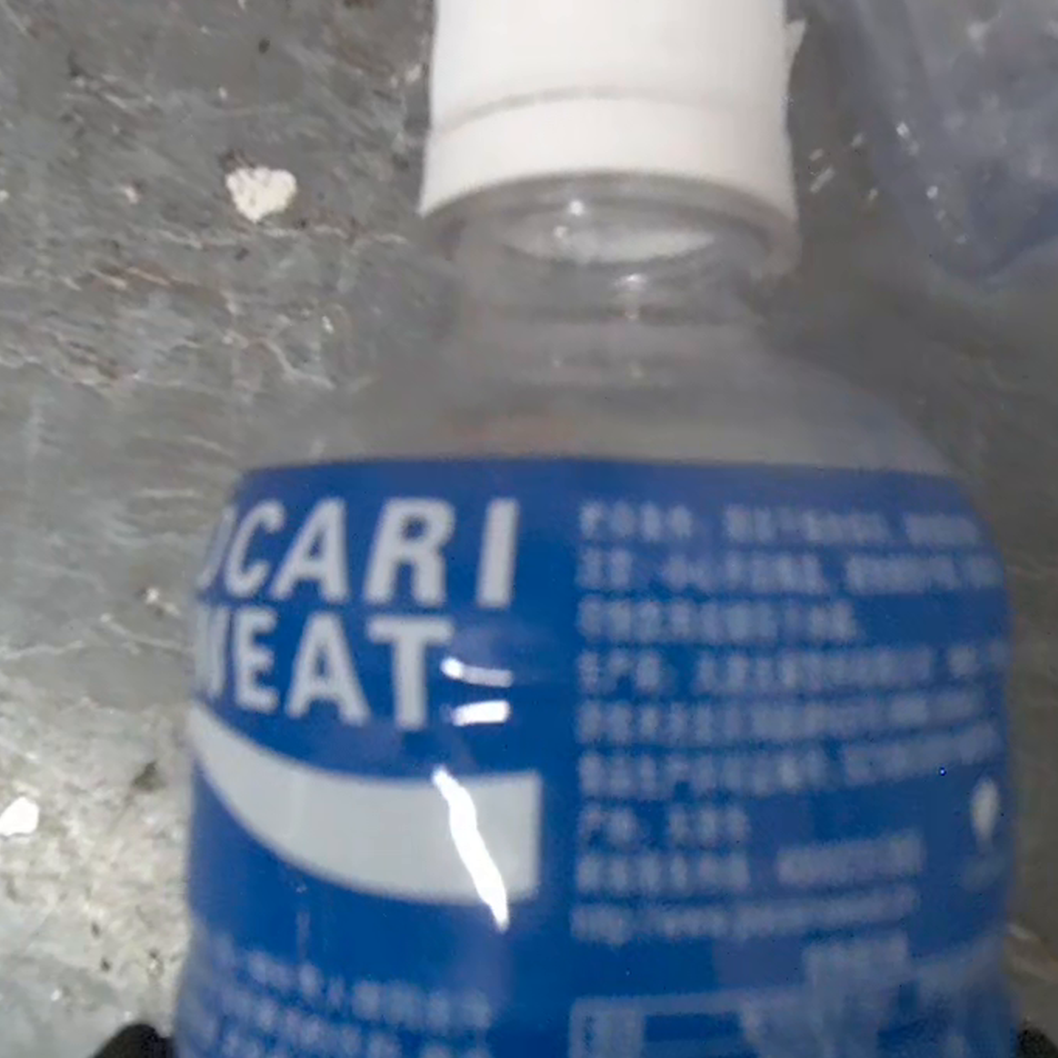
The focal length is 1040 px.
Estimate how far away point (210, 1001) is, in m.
0.066
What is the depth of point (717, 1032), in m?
0.056
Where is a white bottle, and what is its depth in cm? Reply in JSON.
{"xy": [593, 1016], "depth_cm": 5.5}
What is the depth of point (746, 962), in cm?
5.7
